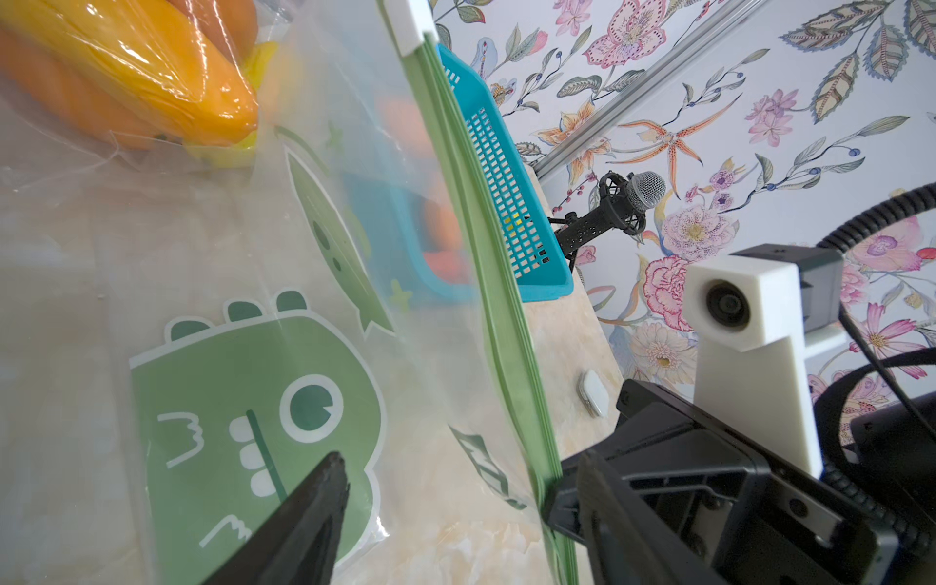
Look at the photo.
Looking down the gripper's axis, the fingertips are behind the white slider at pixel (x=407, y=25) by 1.6 in.
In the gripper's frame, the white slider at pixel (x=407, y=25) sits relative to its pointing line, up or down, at 4.2 in up.
